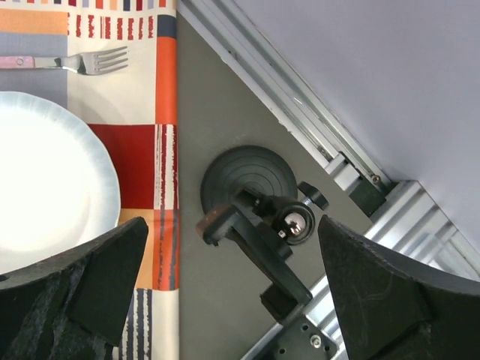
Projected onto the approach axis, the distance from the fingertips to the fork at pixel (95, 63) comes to 22.1 centimeters.
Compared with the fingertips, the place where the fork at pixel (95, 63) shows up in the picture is higher.
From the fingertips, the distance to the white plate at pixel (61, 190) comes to 24.0 centimeters.
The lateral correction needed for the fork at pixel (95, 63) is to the left.
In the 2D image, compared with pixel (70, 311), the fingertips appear higher.
